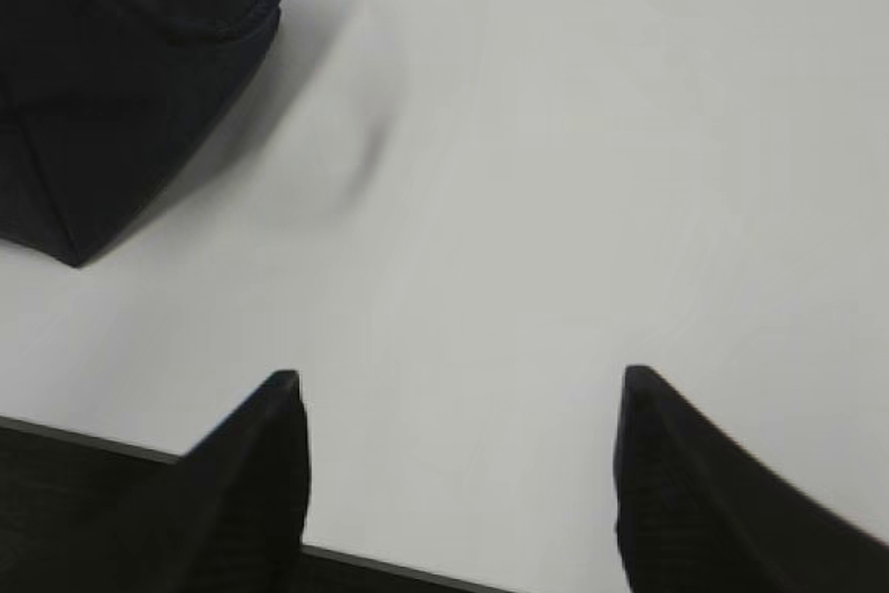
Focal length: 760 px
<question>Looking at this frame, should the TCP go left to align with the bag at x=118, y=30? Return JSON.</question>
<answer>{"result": true}</answer>
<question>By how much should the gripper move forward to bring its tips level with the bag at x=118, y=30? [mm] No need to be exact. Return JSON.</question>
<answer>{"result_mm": 258}</answer>
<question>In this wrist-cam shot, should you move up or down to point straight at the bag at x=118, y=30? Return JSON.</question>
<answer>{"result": "up"}</answer>
